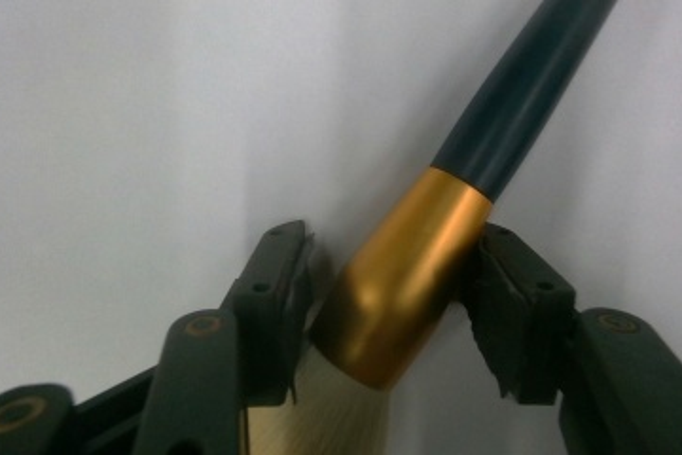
What would you say the width of the copper ferrule is?
[A] 3.2 centimetres
[B] 5.2 centimetres
[C] 2.0 centimetres
[D] 8.4 centimetres
C

Tell me the distance from the viewpoint to the copper ferrule.
[A] 8.4 centimetres
[B] 14.1 centimetres
[C] 23.5 centimetres
[D] 39.3 centimetres
A

What size is the copper ferrule along its longest edge?
[A] 2.8 centimetres
[B] 1.7 centimetres
[C] 4.6 centimetres
[D] 7.6 centimetres
C

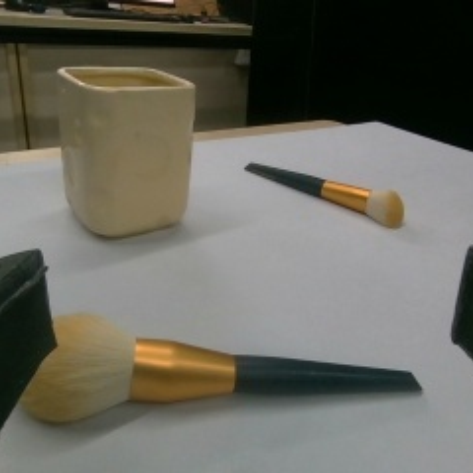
What would you say the width of the cup is?
[A] 17.2 centimetres
[B] 9.3 centimetres
B

Tell me the distance from the viewpoint to the copper ferrule at x=184, y=371.
[A] 18.5 centimetres
[B] 37.2 centimetres
A

What size is the cup along its longest edge?
[A] 13.5 centimetres
[B] 7.7 centimetres
[C] 41.5 centimetres
[D] 23.6 centimetres
A

